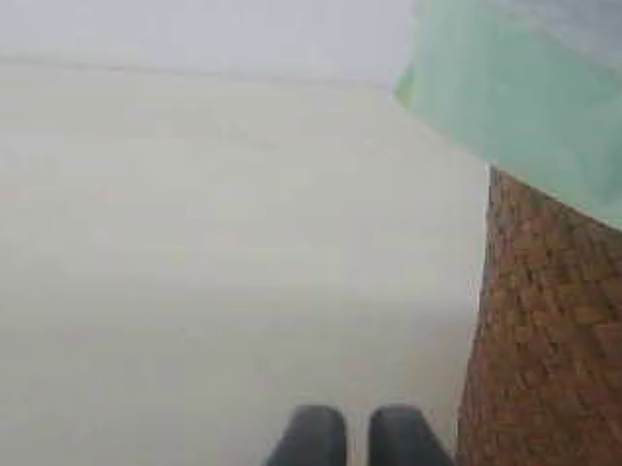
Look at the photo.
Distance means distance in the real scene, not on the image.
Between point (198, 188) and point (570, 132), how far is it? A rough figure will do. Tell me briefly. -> Approximately 36 centimeters.
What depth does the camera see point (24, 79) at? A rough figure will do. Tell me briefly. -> It's 65 centimeters away.
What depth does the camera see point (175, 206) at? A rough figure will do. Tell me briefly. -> About 53 centimeters.
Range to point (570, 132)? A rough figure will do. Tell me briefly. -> 21 centimeters.
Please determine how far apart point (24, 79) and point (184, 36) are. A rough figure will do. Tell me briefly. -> Best guess: 11 centimeters.
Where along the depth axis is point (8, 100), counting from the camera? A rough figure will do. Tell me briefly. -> 62 centimeters from the camera.
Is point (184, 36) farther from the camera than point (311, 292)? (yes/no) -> Yes.
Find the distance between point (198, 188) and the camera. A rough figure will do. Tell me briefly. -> 54 centimeters or so.
